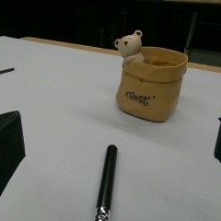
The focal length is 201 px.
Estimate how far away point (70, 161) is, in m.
0.206
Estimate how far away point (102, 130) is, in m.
0.248
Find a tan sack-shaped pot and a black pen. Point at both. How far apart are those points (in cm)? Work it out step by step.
Tan sack-shaped pot: pixel (150, 86), depth ≈ 23.2 cm
Black pen: pixel (107, 180), depth ≈ 17.3 cm
Offset in the image plane ≈ 10.2 cm
Depth offset = 23.2 - 17.3 = 5.9 cm
Total distance = sqrt(offset in the image plane^2 + depth offset^2) = sqrt(10.2^2 + 5.9^2) = 11.8 cm
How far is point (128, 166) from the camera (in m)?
0.200
